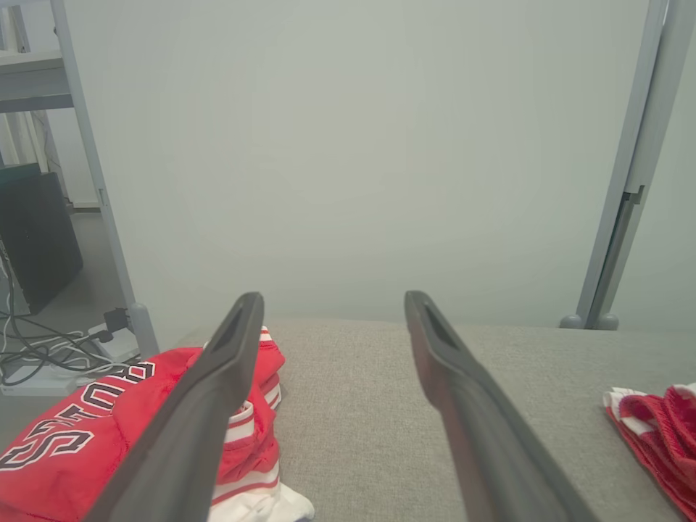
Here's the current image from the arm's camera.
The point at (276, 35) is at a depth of 601 mm.
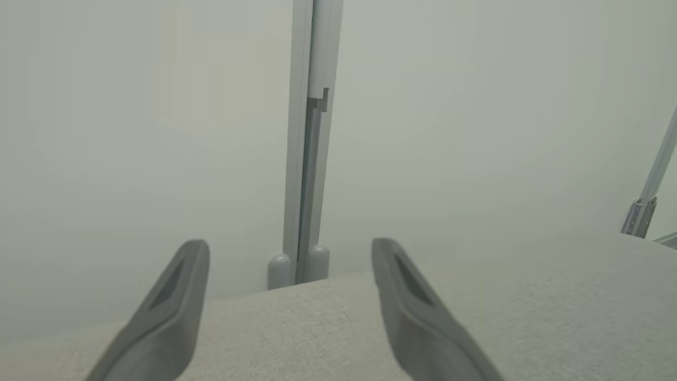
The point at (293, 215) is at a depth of 656 mm.
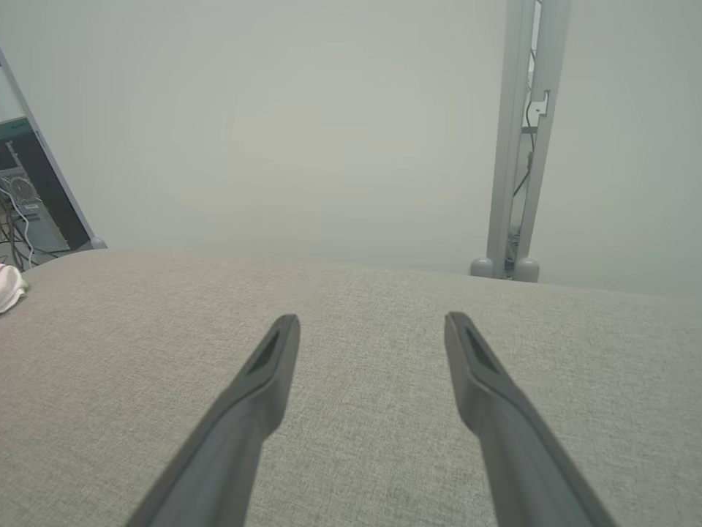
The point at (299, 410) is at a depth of 224 mm.
